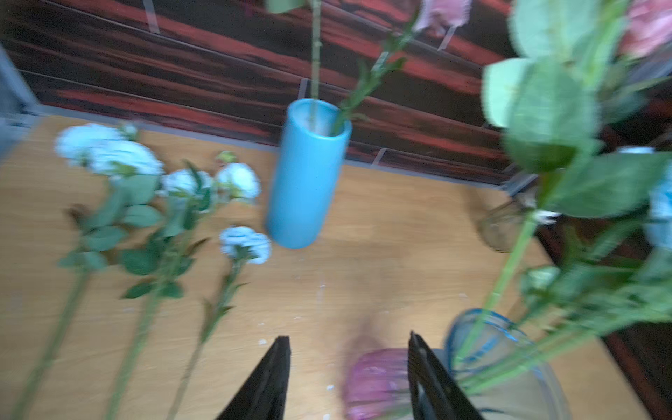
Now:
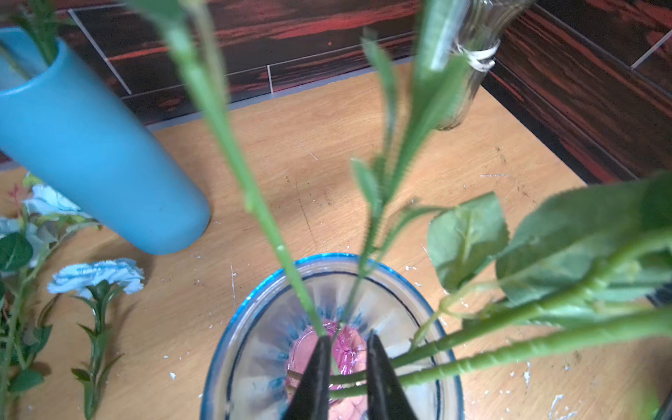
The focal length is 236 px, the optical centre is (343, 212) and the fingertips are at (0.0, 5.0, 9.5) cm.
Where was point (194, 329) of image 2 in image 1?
[285, 314]
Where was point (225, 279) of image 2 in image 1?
[315, 286]
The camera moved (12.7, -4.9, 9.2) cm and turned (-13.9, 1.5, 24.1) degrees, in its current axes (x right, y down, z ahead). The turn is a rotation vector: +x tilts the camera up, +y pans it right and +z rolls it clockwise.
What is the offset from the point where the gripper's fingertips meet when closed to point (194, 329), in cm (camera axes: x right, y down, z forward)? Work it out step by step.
In image 1: (285, 314)
Lens distortion: small
Without the rotation = (285, 314) rotated by (13.9, -1.5, -24.1) degrees = (315, 268)
Disparity in x = 315 - 194 = 121 px
Pixels from centre = 315 - 343 = -28 px
Depth = (focal length * move right - pixels from centre * move ahead) / disparity = (236 * 12.7 - (-28) * 9.2) / 121 = (2997.2 - (-257.6)) / 121 = 3254.8 / 121 = 26.9 cm
Right of the camera ~ -17.1 cm
Down from the camera ~ 12.6 cm
Offset = (right, down, depth) - fingertips = (-17.1, 12.6, 26.9) - (0.0, 5.0, 9.5) = (-17.1, 7.6, 17.4) cm
Is that point where the fingertips would close? no
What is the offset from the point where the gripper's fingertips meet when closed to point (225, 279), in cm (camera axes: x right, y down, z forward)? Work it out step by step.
In image 1: (315, 286)
Lens distortion: small
Without the rotation = (315, 286) rotated by (13.9, -1.5, -24.1) degrees = (330, 234)
Disparity in x = 330 - 225 = 105 px
Pixels from centre = 330 - 343 = -13 px
Depth = (focal length * move right - pixels from centre * move ahead) / disparity = (236 * 12.7 - (-13) * 9.2) / 105 = (2997.2 - (-119.6)) / 105 = 3116.8 / 105 = 29.7 cm
Right of the camera ~ -15.0 cm
Down from the camera ~ 8.0 cm
Offset = (right, down, depth) - fingertips = (-15.0, 8.0, 29.7) - (0.0, 5.0, 9.5) = (-15.0, 3.0, 20.2) cm
Is that point where the fingertips would close? no
